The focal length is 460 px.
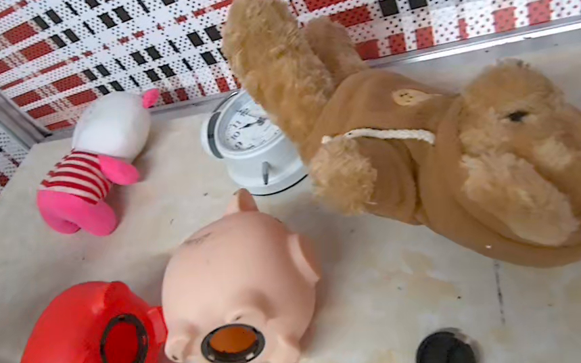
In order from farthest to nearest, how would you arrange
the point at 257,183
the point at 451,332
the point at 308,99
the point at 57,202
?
the point at 57,202
the point at 257,183
the point at 308,99
the point at 451,332

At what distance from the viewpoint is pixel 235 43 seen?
364 millimetres

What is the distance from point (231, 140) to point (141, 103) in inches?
7.54

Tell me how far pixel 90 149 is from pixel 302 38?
0.332 m

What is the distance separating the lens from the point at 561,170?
250mm

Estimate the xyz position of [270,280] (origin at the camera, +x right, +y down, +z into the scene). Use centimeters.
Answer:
(-1.5, 6.0, 30.4)

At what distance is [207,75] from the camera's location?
66.2 cm

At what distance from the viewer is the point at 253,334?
1.044ft

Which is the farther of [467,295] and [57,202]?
[57,202]

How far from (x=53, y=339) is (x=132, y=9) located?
419 mm

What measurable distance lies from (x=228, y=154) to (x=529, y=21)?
0.333m

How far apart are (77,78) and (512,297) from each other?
0.684 meters

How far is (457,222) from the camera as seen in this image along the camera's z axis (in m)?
0.289

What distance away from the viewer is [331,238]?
40.8 centimetres

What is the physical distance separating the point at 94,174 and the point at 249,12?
11.99 inches

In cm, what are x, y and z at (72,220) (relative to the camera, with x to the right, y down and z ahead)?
(-26.5, 4.3, 52.5)

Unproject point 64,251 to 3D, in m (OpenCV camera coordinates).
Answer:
(-0.295, 0.084, 0.565)

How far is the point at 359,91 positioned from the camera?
34.5 cm

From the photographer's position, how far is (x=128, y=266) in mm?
498

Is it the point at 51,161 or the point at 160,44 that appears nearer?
the point at 160,44

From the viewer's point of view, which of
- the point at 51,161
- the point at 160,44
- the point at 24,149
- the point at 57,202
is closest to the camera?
the point at 57,202

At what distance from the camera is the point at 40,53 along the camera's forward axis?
2.252ft

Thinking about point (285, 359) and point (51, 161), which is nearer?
point (285, 359)
